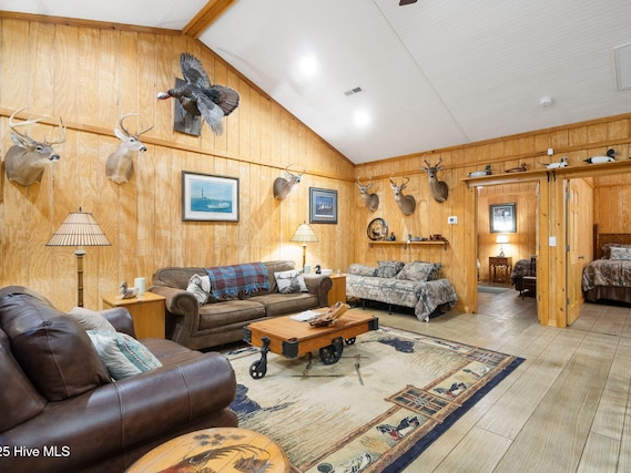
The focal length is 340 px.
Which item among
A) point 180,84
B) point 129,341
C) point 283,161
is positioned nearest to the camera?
point 129,341

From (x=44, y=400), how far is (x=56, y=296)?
2.71 metres

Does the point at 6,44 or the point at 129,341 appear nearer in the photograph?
the point at 129,341

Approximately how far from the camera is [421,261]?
5.76 metres

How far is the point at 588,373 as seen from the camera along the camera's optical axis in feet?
9.66

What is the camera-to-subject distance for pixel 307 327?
305 centimetres

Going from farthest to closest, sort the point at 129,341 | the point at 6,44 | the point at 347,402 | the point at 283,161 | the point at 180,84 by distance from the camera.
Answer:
the point at 283,161
the point at 180,84
the point at 6,44
the point at 347,402
the point at 129,341

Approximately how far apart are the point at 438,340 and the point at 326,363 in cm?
155

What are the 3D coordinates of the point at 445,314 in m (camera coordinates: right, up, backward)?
(2.05, -1.22, -5.24)

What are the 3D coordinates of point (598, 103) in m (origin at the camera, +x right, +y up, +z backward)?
(3.36, 1.58, -3.91)

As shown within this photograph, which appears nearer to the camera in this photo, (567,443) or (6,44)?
(567,443)

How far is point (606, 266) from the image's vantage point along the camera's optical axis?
5842 millimetres

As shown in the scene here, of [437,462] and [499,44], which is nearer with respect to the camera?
[437,462]

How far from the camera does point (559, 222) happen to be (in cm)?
449

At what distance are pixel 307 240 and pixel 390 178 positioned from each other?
2125 mm

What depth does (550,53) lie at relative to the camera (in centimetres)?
344

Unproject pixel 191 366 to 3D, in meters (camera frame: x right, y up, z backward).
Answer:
(-0.57, -0.60, -1.57)

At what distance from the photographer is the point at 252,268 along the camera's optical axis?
455 cm

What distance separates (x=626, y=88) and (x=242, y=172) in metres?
4.73

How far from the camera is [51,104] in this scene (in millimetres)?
3460

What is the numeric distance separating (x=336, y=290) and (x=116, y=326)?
10.2 ft

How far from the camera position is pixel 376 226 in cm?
646

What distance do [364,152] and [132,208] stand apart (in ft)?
13.2
